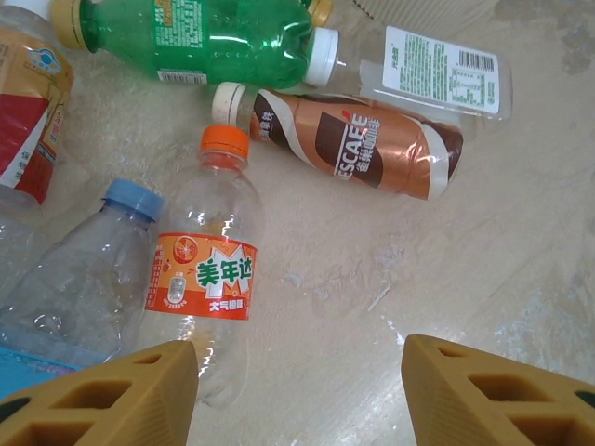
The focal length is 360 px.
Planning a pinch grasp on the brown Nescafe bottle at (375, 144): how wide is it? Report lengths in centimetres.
5.0 centimeters
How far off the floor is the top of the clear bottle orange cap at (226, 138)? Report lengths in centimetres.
4.2 centimeters
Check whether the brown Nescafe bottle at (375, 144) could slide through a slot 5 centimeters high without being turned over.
no
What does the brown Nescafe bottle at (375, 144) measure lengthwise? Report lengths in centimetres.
16.1 centimeters
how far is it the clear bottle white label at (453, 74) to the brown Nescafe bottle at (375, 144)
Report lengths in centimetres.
10.0 centimeters
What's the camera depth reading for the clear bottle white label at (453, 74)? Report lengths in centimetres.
26.6 centimeters
